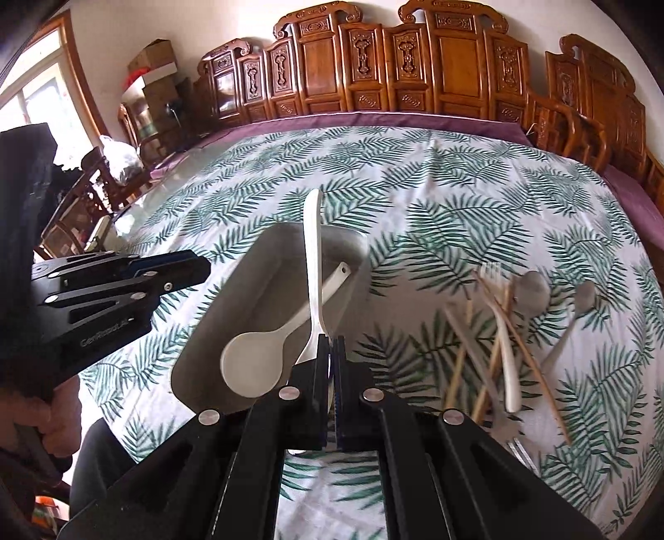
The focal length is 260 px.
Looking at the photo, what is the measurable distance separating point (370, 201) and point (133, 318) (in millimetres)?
340

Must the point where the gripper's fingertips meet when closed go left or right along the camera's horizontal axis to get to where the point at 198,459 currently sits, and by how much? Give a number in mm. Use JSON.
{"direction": "left", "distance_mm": 35}

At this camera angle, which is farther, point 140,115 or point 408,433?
point 140,115

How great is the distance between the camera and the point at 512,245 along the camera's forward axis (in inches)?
10.39

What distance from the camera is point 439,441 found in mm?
61

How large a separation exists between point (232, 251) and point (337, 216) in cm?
16.0

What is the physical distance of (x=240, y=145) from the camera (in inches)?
27.35

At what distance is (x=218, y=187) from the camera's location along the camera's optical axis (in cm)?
51.6

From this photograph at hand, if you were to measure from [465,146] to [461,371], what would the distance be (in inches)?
19.34

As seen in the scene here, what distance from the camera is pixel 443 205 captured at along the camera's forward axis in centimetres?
33.0

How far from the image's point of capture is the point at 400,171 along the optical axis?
1.336 feet

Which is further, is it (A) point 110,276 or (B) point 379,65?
(B) point 379,65

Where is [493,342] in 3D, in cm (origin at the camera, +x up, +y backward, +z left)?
(-5.8, -20.0, -15.3)

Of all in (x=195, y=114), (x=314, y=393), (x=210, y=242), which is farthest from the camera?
(x=195, y=114)

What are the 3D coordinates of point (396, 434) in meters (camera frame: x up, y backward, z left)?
(-0.043, -0.061, -0.019)

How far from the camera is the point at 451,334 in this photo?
0.216m

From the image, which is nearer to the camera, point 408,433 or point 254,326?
point 408,433

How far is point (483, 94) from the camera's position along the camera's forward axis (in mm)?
778

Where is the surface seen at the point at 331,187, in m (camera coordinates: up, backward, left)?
(0.155, -0.409, -0.002)

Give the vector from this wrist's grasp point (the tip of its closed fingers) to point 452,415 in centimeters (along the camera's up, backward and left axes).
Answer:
(-0.6, 6.4, -3.7)

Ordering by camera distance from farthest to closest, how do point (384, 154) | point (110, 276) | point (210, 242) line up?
1. point (384, 154)
2. point (210, 242)
3. point (110, 276)

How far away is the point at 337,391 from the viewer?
82 millimetres

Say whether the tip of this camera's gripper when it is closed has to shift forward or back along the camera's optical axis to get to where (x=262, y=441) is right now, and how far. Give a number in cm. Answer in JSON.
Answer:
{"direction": "back", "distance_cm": 7.1}

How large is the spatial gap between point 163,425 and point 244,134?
55.55 inches

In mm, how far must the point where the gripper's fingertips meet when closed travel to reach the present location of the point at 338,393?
49

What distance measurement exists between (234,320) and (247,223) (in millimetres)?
197

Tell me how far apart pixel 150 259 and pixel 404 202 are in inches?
12.68
